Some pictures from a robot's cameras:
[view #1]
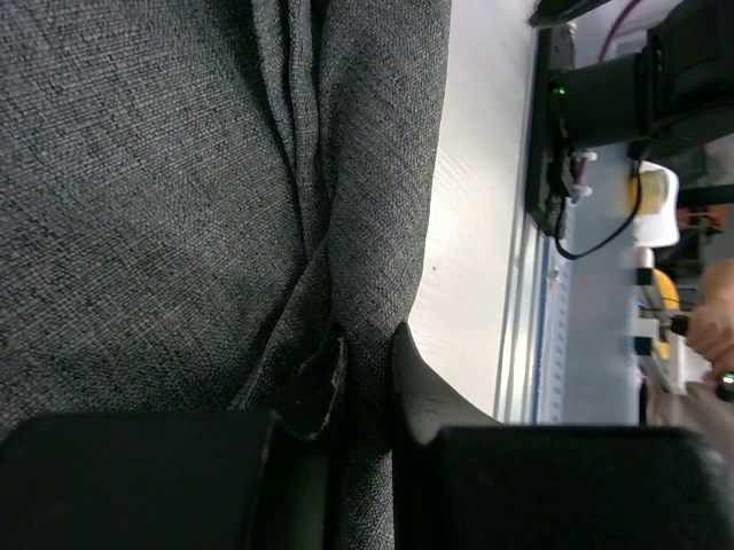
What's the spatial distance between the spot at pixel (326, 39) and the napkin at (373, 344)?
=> around 9.7 centimetres
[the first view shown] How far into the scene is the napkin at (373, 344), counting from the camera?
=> around 13.6 centimetres
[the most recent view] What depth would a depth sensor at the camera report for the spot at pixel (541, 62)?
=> around 35.7 centimetres
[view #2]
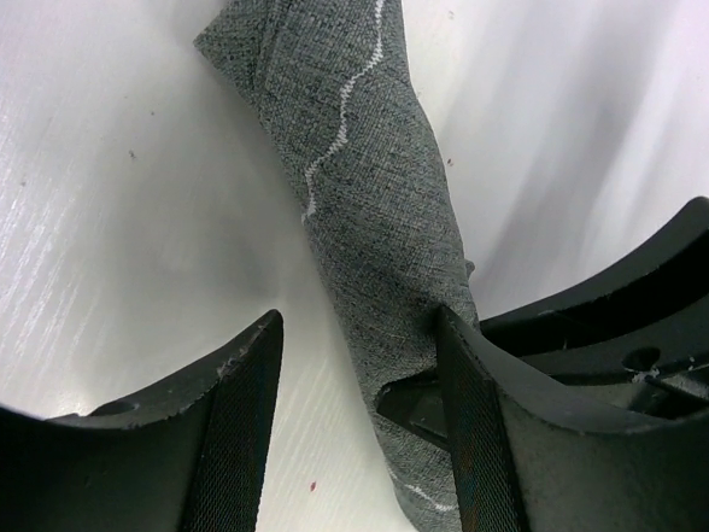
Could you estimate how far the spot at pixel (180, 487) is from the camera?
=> around 6.7 centimetres
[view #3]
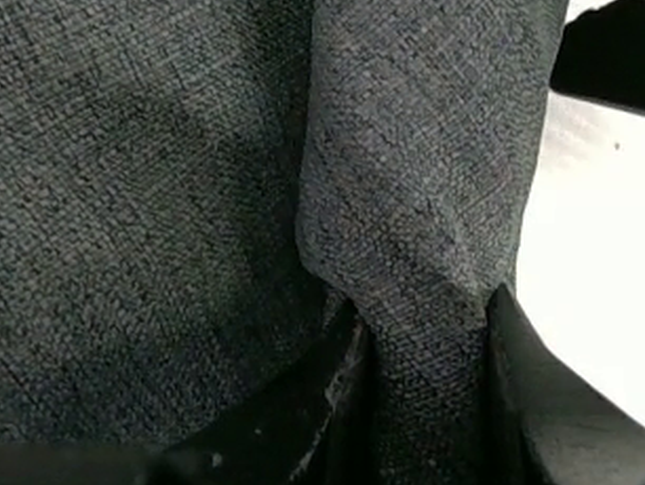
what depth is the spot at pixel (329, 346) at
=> around 11.5 centimetres
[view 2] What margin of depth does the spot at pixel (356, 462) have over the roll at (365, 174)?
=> around 6.6 centimetres
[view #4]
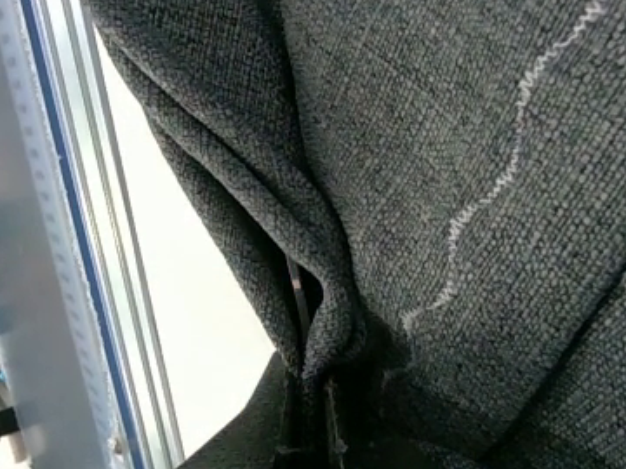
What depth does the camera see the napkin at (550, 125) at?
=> around 9.2 centimetres
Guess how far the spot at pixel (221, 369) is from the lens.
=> around 22.6 centimetres
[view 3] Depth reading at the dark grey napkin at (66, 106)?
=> around 11.2 centimetres
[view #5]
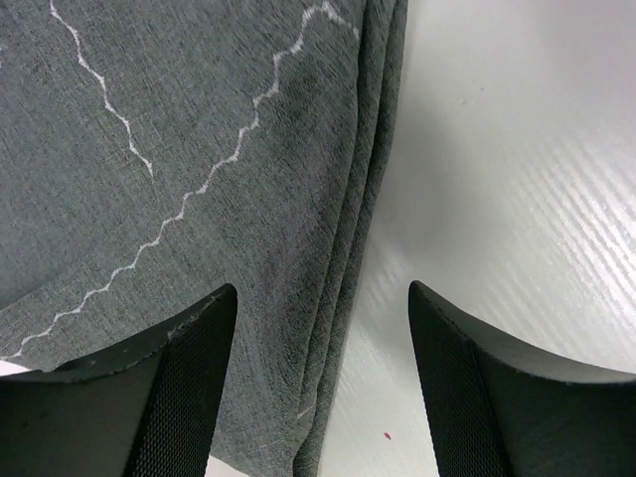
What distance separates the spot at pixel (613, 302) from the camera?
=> around 13.8 centimetres
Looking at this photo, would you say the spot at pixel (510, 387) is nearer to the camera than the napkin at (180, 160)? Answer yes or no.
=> yes
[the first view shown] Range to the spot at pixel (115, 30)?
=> around 10.7 centimetres
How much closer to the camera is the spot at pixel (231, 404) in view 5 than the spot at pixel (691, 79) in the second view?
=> 9.3 centimetres
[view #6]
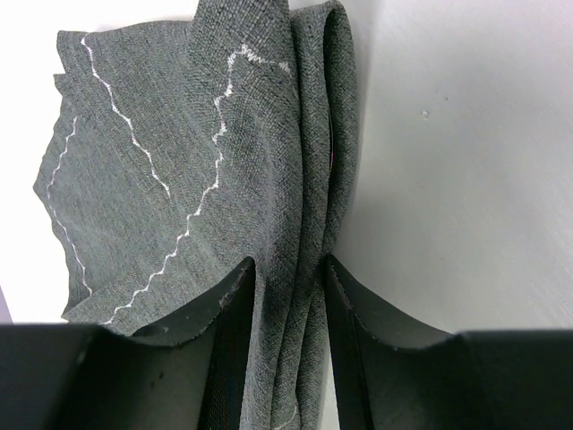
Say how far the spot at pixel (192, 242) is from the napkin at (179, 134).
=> around 6.0 centimetres
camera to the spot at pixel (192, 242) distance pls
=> around 18.9 centimetres
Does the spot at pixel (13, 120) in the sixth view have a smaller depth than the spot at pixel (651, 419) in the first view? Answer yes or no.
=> yes
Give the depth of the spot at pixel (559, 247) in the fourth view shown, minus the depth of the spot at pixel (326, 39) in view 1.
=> -5.3 centimetres
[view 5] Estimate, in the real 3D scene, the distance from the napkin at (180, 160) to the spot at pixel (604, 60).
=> around 16.9 centimetres
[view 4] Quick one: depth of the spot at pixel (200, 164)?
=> around 13.5 centimetres
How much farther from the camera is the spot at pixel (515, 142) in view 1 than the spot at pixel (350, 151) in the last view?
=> 19.4 centimetres
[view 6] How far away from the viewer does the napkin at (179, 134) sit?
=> around 19.5 centimetres
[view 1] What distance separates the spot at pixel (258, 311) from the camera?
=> around 14.1 centimetres
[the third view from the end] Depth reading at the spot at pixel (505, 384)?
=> around 10.1 centimetres
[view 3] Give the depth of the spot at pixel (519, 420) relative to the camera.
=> around 8.8 centimetres
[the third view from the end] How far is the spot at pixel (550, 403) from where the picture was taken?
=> around 9.9 centimetres
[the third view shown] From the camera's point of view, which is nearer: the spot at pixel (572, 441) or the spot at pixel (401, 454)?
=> the spot at pixel (572, 441)
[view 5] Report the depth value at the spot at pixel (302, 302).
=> around 15.4 centimetres
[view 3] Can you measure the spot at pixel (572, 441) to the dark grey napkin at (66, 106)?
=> around 7.6 centimetres
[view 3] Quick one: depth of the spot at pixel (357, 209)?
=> around 12.1 centimetres
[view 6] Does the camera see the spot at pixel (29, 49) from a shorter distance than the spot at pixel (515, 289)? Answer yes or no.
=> no
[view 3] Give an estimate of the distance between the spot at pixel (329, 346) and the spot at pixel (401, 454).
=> around 2.0 centimetres
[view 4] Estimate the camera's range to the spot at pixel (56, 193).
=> around 34.3 centimetres
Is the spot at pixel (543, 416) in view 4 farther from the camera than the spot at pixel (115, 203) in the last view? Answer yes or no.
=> no
